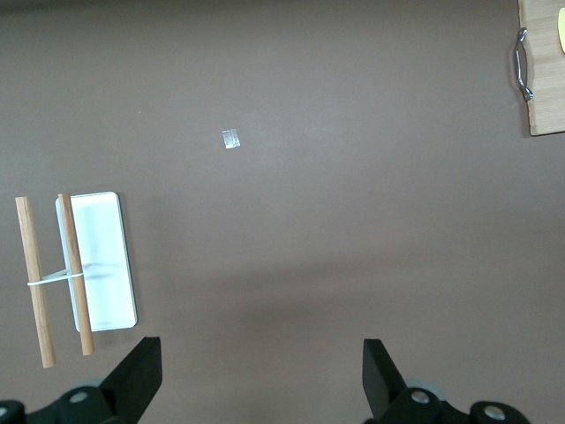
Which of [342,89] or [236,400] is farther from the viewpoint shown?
[236,400]

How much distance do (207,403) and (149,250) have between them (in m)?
0.298

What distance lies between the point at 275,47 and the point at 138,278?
0.466 meters

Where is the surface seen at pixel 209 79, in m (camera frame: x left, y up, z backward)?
(0.129, 0.232, -0.580)

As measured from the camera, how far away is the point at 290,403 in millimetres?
620

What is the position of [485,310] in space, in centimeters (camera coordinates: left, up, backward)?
(-36.0, -17.0, -60.9)

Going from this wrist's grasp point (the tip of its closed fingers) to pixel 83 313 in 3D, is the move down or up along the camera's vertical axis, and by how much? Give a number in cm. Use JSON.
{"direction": "down", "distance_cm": 8.1}

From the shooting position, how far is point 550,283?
1.988 ft

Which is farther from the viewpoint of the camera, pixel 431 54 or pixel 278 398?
pixel 278 398

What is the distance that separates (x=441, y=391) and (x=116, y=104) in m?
0.770

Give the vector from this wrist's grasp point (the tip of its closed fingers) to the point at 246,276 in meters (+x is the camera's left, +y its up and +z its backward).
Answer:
(0.058, -0.045, -0.440)

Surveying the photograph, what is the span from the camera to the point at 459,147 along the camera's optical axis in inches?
23.19

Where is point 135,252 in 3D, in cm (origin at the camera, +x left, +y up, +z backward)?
(26.4, -6.4, -60.0)

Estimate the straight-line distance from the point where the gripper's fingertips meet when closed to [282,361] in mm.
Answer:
493

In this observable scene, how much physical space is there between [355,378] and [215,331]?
0.266 m

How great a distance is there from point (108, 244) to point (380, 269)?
0.480 metres

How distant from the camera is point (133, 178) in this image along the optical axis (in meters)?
0.591

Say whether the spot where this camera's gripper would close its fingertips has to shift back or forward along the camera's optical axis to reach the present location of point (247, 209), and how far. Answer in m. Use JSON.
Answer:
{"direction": "forward", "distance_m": 0.431}

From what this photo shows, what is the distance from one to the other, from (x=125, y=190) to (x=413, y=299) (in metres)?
0.542

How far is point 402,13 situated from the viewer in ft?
1.880

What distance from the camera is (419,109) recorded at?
0.584 metres

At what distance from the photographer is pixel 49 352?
1.561ft

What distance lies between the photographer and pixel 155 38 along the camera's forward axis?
0.574 metres

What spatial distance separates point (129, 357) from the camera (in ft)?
0.424
